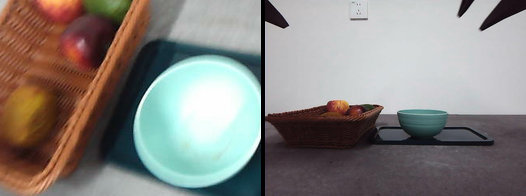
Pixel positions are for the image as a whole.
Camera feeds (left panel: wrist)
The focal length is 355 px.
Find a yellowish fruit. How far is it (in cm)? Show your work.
Location: (28, 113)
Edge pixels: (23, 147), (33, 85)
Apparent size = sqrt((33 - 23)**2 + (147 - 85)**2) = 63 px
Physical size ~ 7.2 cm
Distance = focal length * physical size / apparent size = 355 * 7.2 / 63 = 40.6 cm
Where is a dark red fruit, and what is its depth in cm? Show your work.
Location: (88, 39)
Edge pixels: (74, 62), (97, 16)
Apparent size = sqrt((97 - 74)**2 + (62 - 16)**2) = 51 px
Physical size ~ 5.8 cm
Distance = focal length * physical size / apparent size = 355 * 5.8 / 51 = 40.4 cm
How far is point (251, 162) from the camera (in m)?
0.352
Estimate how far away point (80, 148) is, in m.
0.398
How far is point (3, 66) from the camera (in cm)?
46.1
